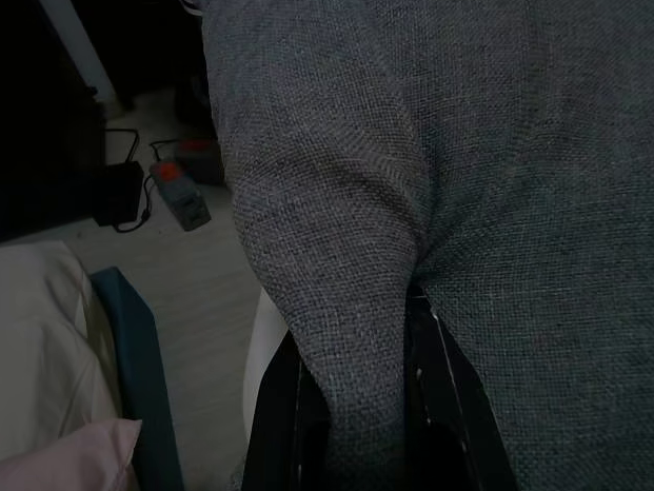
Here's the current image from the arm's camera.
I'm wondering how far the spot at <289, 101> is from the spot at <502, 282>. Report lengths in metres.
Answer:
About 0.064 metres
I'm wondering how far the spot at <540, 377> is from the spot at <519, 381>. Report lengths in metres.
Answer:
About 0.005 metres
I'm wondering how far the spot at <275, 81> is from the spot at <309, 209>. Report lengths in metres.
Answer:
About 0.037 metres
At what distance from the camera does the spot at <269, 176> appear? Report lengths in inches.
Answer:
About 3.5 inches
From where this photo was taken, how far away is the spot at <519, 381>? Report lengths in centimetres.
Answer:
About 9.1 centimetres
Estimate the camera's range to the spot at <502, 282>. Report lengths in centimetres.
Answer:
About 10.0 centimetres
